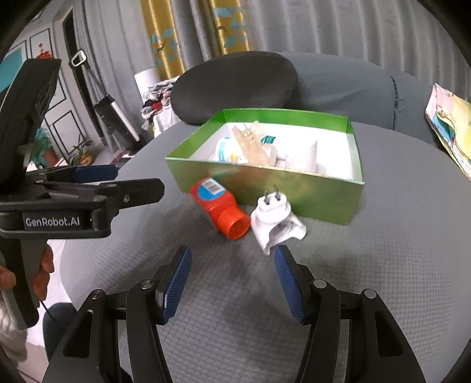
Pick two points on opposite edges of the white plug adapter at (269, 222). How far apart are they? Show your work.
Actual span ≈ 4.7 cm
Endpoints: (252, 232), (292, 211)
Span in pixels = √((292 − 252)² + (232 − 211)²) = 45 px
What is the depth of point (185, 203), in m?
0.279
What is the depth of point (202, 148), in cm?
30.8
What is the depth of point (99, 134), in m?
1.610
